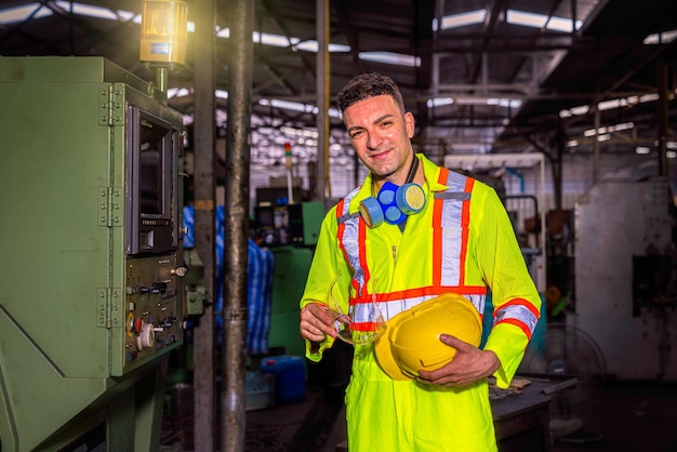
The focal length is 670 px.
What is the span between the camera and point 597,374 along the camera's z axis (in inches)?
205

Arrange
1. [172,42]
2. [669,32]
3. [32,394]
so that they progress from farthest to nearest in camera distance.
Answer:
[669,32], [172,42], [32,394]

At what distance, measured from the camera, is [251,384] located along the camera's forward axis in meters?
5.64

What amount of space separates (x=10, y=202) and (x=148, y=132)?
0.62 m

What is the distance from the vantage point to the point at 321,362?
18.9 ft

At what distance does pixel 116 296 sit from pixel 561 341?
399 cm

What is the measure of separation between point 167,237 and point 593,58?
8401mm

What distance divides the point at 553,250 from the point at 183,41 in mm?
7274

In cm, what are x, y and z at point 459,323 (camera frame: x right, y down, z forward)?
(29, 23, 161)

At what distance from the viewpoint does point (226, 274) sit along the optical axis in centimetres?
317

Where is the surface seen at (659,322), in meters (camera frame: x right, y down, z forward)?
(3.11, 0.94, 6.52)

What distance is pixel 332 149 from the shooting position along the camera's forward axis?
21859 millimetres

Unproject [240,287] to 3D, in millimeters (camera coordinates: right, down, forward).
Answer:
(-462, 289, 3174)

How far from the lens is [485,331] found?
5.04m

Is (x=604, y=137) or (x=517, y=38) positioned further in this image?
(x=604, y=137)

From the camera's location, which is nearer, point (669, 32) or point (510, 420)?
point (510, 420)

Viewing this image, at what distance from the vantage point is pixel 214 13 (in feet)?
11.0

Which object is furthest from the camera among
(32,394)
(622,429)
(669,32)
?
(669,32)

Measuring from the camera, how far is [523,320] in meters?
1.64

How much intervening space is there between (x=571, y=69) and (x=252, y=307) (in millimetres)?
6844

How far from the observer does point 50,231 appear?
2.19 meters

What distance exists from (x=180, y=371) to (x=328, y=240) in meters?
4.37

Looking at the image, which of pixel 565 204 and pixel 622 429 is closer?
pixel 622 429
